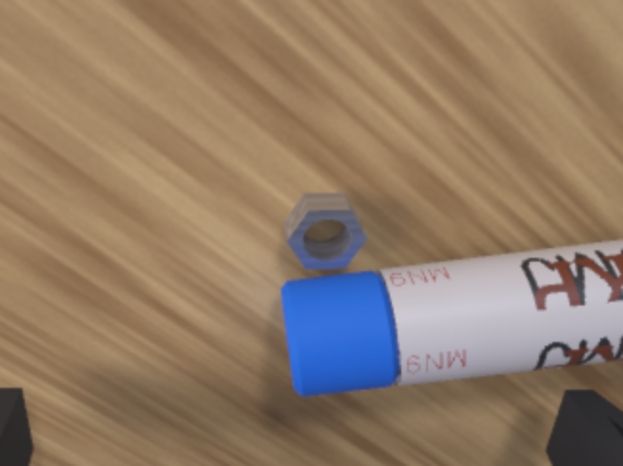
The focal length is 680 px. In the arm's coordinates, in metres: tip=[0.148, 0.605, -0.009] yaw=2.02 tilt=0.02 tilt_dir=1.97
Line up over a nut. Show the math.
Nut: pixel (331, 247)
Going straight down, the gripper lands at: (286, 384)
Offset right in the image ≈ 0.005 m
Offset up in the image ≈ 0.029 m
Image right, in the arm's axes = (cos(yaw), sin(yaw)) = (cos(2.02), sin(2.02)) = (-0.434, 0.901)
Image up, in the arm's axes = (-sin(yaw), cos(yaw)) = (-0.901, -0.434)
Move = offset right × image right + offset up × image up = 0.005 × (-0.434, 0.901) + 0.029 × (-0.901, -0.434) = (-0.028, -0.008) m
Goal = tip + move = (0.148, 0.605) + (-0.028, -0.008) = (0.120, 0.597) m
Distance to move = √((-0.028)² + (-0.008)²) = 0.029 m
Already lined up (within 0.02 m)? 0.029 ≥ 0.02, so no
